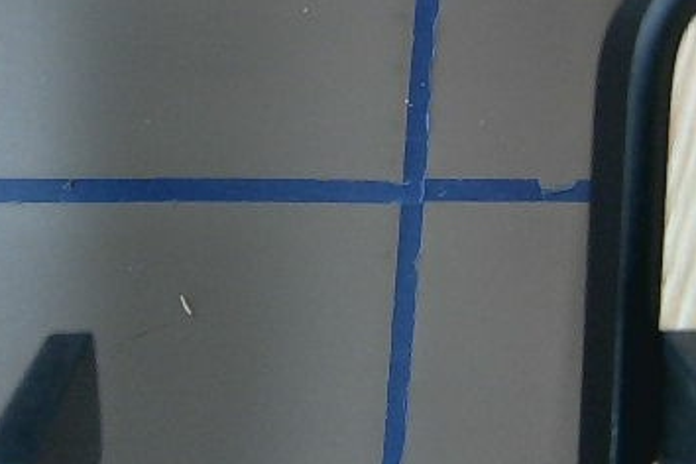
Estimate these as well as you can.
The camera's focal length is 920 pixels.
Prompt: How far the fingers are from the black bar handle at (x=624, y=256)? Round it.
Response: 5 cm

